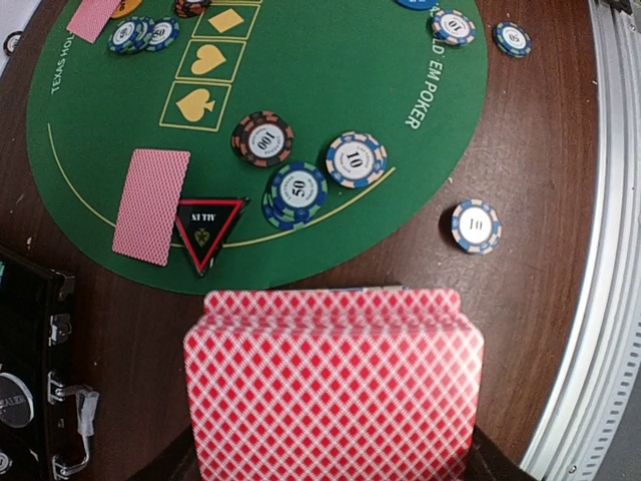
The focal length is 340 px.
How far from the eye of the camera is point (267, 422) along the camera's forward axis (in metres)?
0.063

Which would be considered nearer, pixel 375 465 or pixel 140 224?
pixel 375 465

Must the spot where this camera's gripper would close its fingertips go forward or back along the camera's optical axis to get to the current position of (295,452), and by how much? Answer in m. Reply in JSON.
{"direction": "back", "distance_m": 0.029}

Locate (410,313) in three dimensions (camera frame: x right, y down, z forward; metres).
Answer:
(0.018, 0.014, 0.074)

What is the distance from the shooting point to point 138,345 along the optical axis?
245 millimetres

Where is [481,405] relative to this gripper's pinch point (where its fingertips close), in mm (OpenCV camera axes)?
(129, 79, 155)

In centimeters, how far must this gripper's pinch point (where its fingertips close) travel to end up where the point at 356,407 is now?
3.7

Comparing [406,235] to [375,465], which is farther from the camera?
[406,235]

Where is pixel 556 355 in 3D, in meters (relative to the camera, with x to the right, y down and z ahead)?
(0.207, 0.095, 0.250)

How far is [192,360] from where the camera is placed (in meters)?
0.063

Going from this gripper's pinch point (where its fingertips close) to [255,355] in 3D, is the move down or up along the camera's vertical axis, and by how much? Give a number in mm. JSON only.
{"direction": "up", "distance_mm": 32}

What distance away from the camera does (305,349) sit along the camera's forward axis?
6.3cm

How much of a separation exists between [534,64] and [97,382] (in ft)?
1.686

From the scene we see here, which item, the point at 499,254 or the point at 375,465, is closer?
the point at 375,465

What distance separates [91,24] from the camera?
0.244 m

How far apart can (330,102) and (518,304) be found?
8.88 inches

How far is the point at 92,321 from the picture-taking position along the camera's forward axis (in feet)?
0.802

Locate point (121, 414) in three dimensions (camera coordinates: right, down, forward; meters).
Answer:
(-0.190, 0.150, 0.243)

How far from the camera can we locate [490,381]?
24.9 cm

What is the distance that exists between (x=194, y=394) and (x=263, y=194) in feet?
0.642

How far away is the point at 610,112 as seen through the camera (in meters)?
0.254

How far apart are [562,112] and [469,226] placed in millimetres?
168

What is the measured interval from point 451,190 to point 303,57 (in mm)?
163

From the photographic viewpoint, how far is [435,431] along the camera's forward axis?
0.064 m

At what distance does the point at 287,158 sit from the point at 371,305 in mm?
193
